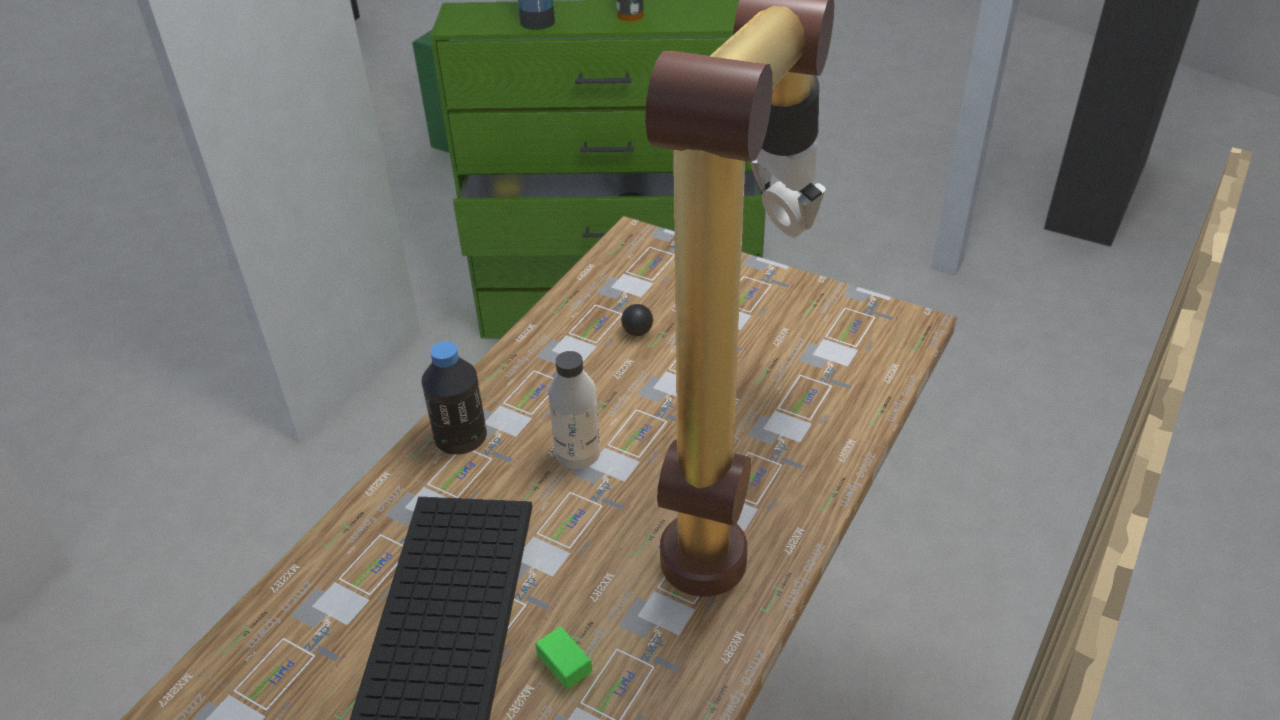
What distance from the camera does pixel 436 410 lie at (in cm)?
124.0

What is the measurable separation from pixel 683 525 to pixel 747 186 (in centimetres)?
165.8

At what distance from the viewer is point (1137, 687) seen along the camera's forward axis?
2.066 m

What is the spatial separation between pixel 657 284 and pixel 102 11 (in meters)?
4.025

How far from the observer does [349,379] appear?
270.0 centimetres

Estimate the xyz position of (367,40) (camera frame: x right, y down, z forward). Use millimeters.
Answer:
(-1076, -1262, 4261)

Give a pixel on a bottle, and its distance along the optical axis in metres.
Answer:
[453,401], 1.227 metres

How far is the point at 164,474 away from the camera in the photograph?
2.552 metres

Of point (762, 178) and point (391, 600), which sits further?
point (762, 178)

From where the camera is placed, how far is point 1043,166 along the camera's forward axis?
3442mm

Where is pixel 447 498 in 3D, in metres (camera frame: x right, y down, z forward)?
(-0.217, 0.156, 1.215)

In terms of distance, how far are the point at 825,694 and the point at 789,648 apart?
0.389ft

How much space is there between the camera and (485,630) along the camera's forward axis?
3.543 feet

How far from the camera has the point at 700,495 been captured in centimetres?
103.6

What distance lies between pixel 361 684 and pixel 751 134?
649 millimetres

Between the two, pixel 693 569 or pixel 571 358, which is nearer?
pixel 693 569

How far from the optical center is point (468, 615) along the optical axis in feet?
3.589

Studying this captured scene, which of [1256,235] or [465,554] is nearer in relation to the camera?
[465,554]
